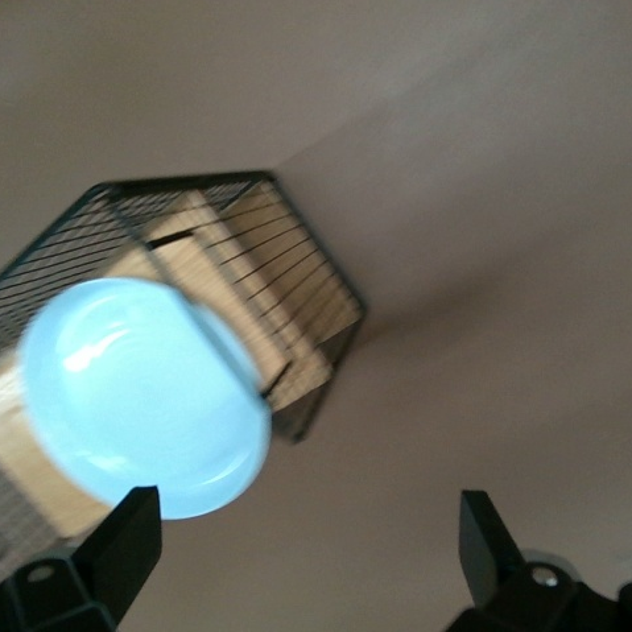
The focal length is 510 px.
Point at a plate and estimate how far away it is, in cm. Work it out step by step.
Position in the image: (141, 395)
Edge pixels: (110, 279), (178, 517)
Apparent span = √((178 − 110)² + (517 − 279)²) = 248 px
True span ≈ 17.1 cm
Depth = focal length × true span ÷ apparent span = 510 × 17.1 ÷ 248 = 35.2 cm
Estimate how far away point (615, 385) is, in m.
0.472
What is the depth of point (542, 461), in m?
0.507
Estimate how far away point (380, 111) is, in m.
0.438
